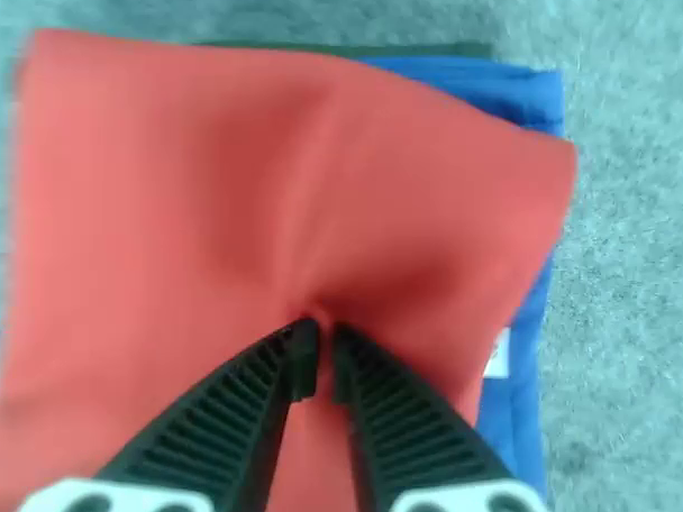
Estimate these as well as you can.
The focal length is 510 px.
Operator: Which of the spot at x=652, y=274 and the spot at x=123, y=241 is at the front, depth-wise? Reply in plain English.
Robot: The spot at x=123, y=241 is nearer.
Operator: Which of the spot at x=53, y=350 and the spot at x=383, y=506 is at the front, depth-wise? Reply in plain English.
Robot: The spot at x=383, y=506 is nearer.
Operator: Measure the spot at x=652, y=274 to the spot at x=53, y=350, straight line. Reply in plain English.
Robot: Just about 19.7 centimeters.
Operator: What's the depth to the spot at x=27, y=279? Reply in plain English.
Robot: 15.1 centimeters or so.
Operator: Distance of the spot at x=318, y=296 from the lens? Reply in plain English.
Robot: Approximately 13.7 centimeters.
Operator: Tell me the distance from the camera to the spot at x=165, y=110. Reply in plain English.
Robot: It's 14.8 centimeters away.
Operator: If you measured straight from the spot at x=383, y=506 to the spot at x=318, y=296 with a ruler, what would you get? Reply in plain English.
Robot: roughly 6.7 centimeters
